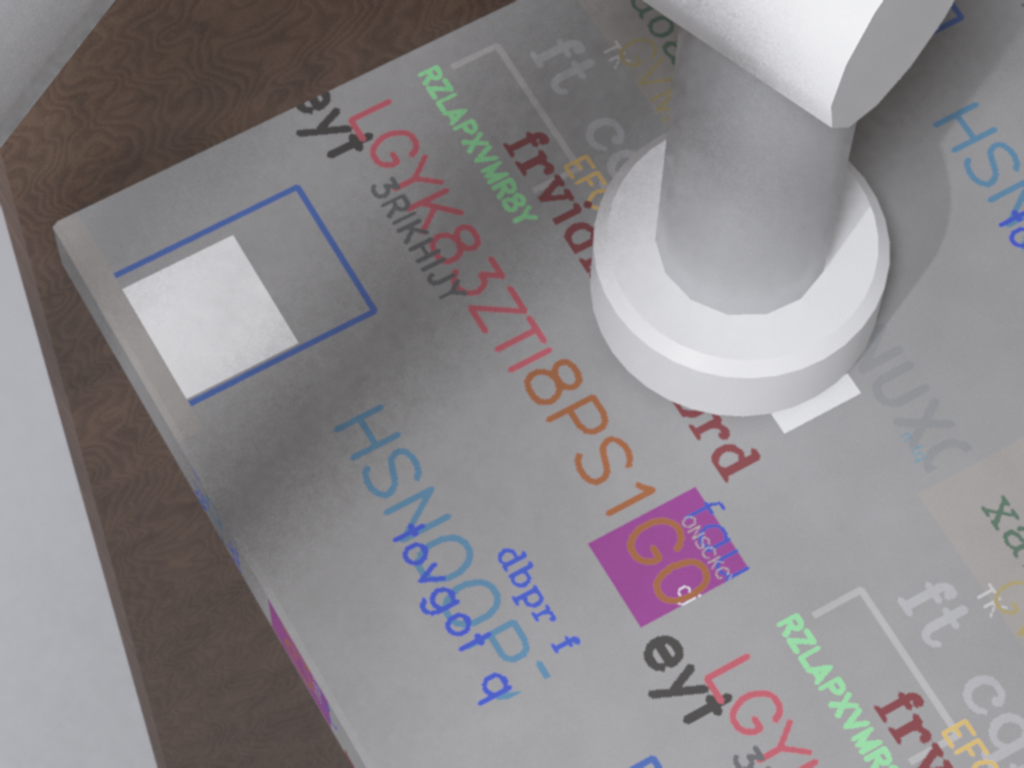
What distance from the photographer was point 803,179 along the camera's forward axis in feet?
2.864

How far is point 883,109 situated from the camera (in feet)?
3.336

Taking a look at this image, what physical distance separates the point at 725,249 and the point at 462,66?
0.152 m

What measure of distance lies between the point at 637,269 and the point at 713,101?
116 millimetres

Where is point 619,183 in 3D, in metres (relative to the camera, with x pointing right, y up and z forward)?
(0.033, 0.062, 0.964)

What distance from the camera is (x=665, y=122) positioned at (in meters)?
1.014

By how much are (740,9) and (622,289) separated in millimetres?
177

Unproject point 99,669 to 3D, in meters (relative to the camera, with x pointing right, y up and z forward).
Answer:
(-0.232, -0.160, 1.747)

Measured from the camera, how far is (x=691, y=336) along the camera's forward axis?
3.086ft

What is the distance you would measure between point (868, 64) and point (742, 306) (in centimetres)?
15.9

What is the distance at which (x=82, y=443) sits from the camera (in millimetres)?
1135

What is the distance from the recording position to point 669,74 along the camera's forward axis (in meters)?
1.022

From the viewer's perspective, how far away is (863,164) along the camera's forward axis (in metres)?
1.008

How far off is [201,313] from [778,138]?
0.723 feet

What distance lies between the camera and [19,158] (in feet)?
3.123

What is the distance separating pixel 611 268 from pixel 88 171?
169mm

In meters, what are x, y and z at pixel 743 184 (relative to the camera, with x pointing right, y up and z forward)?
(0.065, 0.056, 0.873)

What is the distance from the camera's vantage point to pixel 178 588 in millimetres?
1292
